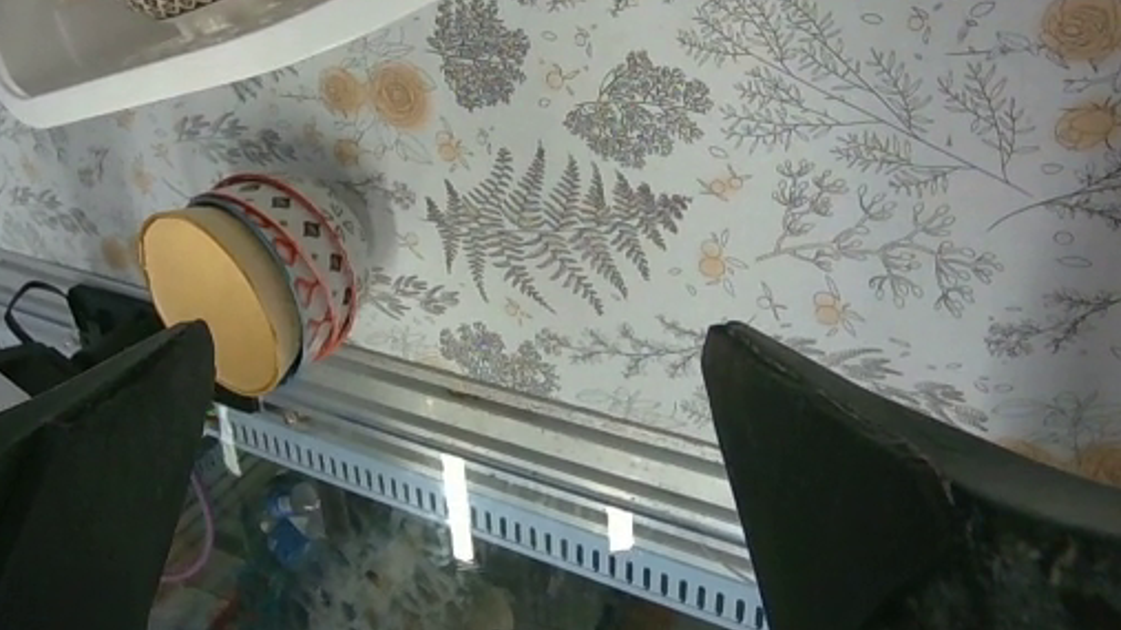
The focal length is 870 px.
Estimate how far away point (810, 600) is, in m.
0.10
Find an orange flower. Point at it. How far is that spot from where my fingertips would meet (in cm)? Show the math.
Where the fingertips would meet: at (456, 298), depth: about 14.9 cm
Orange flower: at (401, 100), depth: about 49.4 cm
Ahead = object depth - fingertip depth = 49.4 - 14.9 = 34.5 cm
Right of the fingertips: about -3.3 cm
Down from the fingertips: about -7.0 cm
Straight-line distance = sqrt(ahead^2 + right^2 + down^2) = sqrt(34.5^2 + (-3.3)^2 + (-7.0)^2) = 35.4 cm
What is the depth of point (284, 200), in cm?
47.8
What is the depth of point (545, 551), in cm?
57.1
